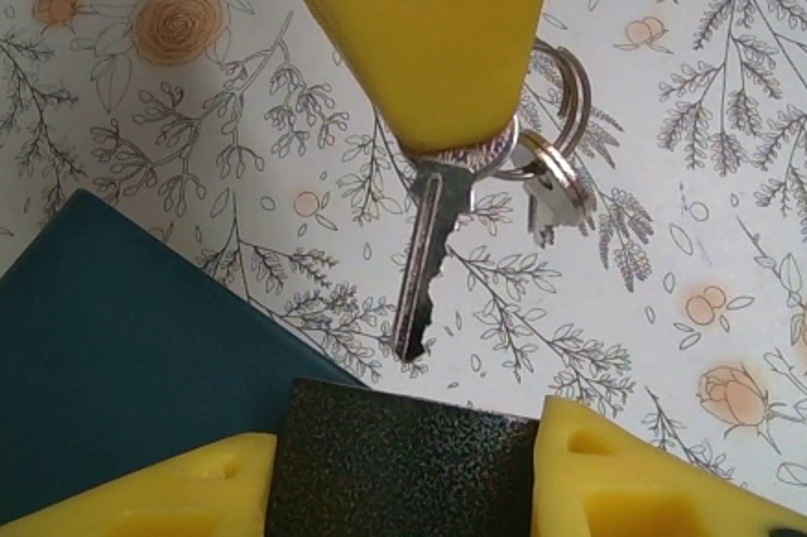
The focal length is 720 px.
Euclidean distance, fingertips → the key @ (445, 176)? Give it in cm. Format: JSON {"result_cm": 3.7}
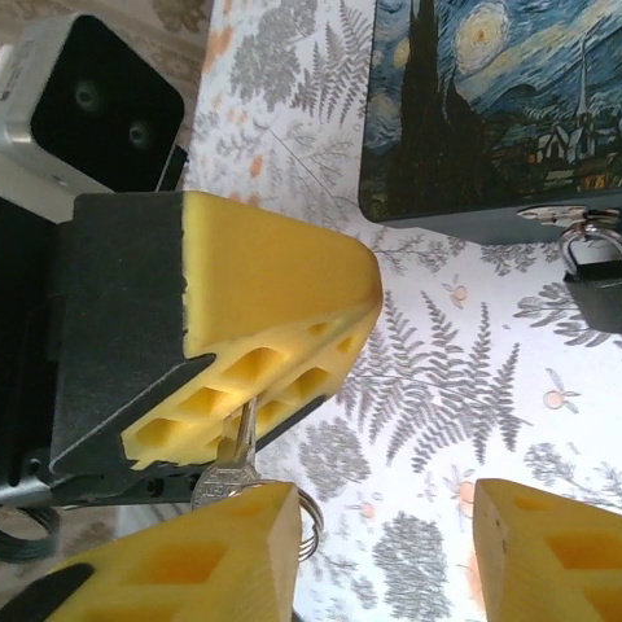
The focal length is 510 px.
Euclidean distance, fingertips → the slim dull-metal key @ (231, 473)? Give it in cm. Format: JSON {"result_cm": 4.2}
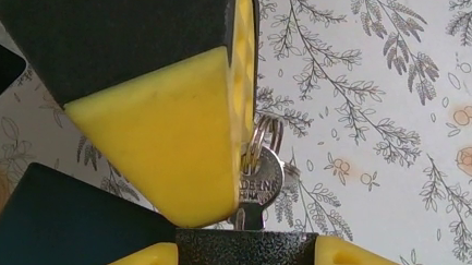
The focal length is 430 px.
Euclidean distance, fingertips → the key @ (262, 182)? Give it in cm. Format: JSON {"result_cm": 1.8}
